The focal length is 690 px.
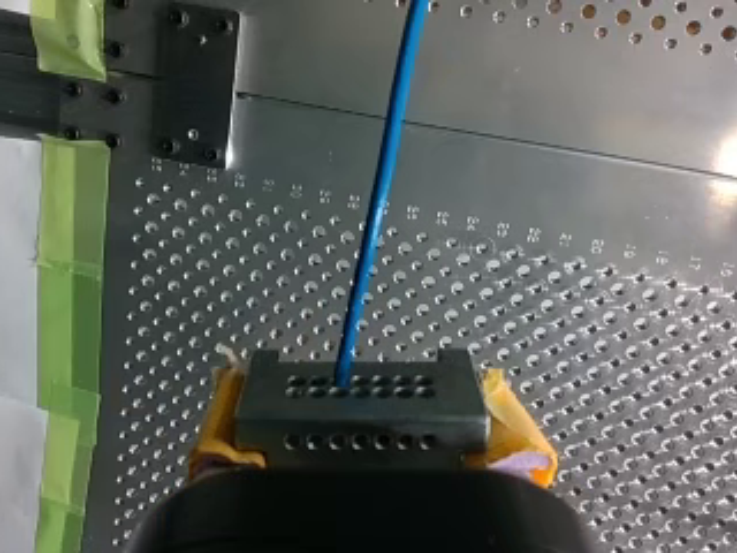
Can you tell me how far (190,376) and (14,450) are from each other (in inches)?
6.88

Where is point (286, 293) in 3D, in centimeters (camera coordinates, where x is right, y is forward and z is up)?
(-5.8, 48.8, -1.2)

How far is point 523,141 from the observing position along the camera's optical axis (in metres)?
0.44

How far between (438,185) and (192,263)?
7.19 inches

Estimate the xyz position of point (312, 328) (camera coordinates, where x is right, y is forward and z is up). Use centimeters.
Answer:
(-4.0, 49.2, -3.7)

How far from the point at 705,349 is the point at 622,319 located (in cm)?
5.6

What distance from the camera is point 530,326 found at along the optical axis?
18.49 inches

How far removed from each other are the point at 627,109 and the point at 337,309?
225 mm

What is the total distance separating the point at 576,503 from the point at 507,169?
0.24 m

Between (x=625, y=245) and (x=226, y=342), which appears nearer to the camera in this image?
(x=625, y=245)

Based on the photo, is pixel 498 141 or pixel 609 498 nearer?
pixel 498 141

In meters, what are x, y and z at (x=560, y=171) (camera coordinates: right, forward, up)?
(0.121, 0.442, 0.066)

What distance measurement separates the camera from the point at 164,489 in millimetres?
545

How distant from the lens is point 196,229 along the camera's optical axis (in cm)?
48.5

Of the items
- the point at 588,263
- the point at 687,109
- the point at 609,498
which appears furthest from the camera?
the point at 609,498

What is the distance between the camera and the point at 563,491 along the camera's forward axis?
1.633ft

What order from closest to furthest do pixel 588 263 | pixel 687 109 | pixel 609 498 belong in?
pixel 687 109
pixel 588 263
pixel 609 498

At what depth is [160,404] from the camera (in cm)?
52.6

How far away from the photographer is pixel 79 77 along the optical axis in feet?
1.54

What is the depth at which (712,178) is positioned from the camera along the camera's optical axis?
0.43 m

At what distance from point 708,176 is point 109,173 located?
15.39 inches

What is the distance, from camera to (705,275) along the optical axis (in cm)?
44.6

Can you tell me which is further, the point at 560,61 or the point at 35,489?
the point at 35,489
